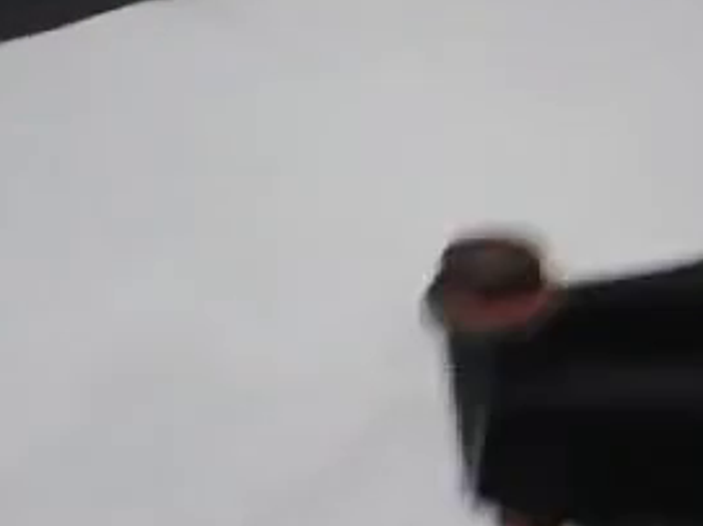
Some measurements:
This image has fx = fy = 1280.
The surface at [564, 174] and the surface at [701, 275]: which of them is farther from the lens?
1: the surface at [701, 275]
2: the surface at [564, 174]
2: the surface at [564, 174]
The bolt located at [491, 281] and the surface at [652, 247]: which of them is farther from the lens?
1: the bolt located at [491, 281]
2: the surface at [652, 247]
2: the surface at [652, 247]
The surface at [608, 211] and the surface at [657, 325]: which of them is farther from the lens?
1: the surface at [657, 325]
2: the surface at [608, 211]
2: the surface at [608, 211]
